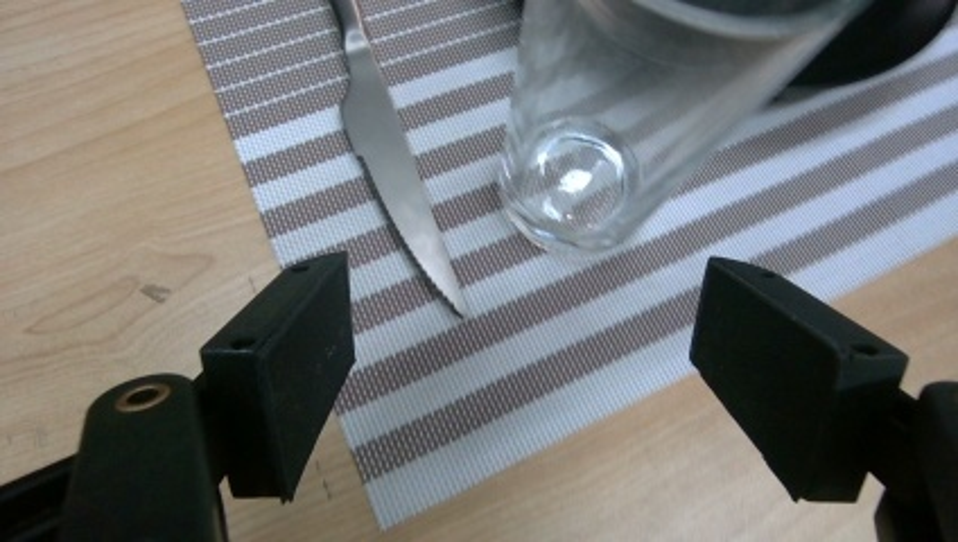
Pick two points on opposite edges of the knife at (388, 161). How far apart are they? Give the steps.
Real size ≈ 1.9 cm
Endpoints: (365, 171), (411, 153)
Size in the image = sqrt((411 - 365)^2 + (171 - 153)^2) = 49 px
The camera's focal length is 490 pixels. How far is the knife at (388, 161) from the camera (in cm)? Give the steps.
Distance from the camera = focal length * real size / size in the image = 490 * 1.9 / 49 = 19.0 cm
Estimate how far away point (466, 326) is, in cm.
17.1
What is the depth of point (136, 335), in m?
0.164
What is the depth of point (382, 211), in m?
0.183
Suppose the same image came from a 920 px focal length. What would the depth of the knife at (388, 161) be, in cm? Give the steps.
Distance from the camera = focal length * real size / size in the image = 920 * 1.9 / 49 = 35.7 cm
